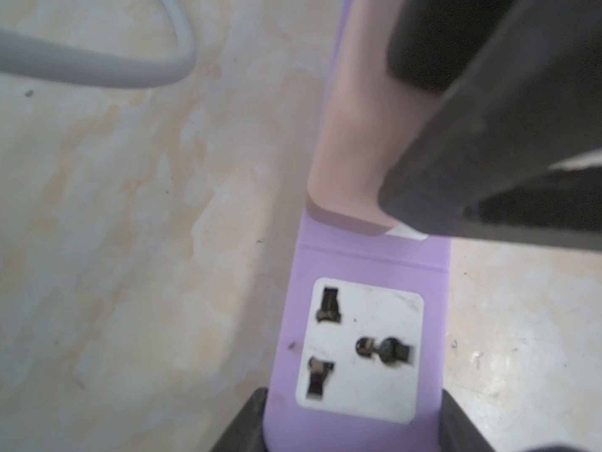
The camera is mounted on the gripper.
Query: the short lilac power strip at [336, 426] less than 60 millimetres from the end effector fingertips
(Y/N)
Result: Y
